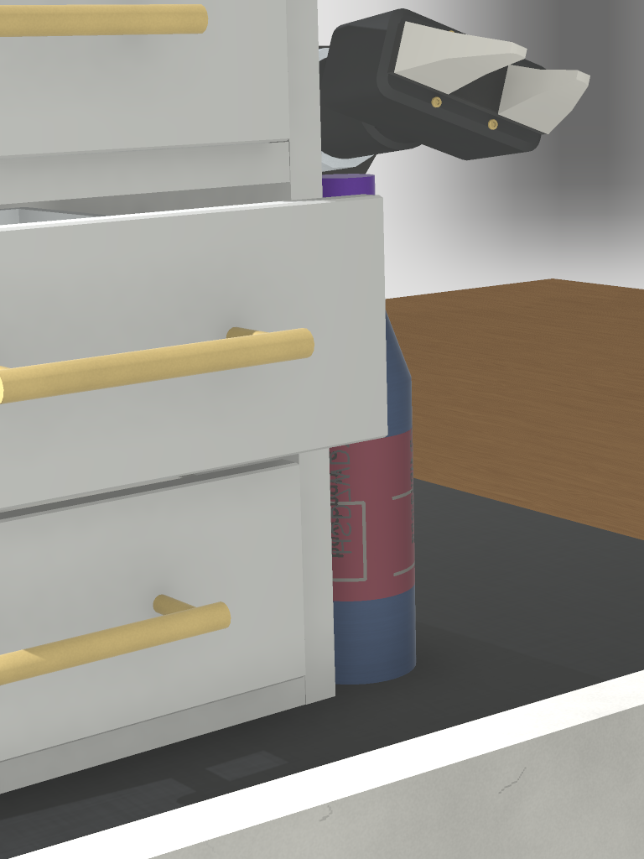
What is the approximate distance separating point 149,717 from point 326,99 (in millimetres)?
321

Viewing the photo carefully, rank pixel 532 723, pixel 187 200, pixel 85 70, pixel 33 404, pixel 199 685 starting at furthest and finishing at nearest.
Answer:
pixel 187 200, pixel 199 685, pixel 85 70, pixel 33 404, pixel 532 723

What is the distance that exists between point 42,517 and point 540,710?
271mm

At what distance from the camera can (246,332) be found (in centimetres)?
66.9

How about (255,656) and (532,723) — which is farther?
(255,656)

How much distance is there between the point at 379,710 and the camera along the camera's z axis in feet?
2.655

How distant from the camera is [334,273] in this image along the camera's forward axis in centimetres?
70.4

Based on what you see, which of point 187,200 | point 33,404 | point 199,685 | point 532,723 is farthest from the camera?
point 187,200

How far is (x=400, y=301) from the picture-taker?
671.5 centimetres

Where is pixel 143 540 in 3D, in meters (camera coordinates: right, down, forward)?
(-0.072, 0.045, 0.739)

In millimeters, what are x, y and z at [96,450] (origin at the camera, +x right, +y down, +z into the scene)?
(-80, 7, 649)

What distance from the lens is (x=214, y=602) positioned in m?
0.765

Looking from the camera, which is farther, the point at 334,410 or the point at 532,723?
the point at 334,410

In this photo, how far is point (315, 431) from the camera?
2.327 ft

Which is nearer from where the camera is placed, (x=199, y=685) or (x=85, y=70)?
(x=85, y=70)

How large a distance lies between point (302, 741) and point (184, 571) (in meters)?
0.091

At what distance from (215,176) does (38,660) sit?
0.696ft

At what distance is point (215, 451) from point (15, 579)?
0.096 m

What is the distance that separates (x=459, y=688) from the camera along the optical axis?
835mm

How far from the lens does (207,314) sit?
0.670 metres

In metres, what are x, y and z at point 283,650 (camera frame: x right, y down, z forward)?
(-0.017, 0.096, 0.792)

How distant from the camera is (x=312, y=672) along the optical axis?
2.688 ft

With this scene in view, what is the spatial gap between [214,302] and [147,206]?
0.677 ft
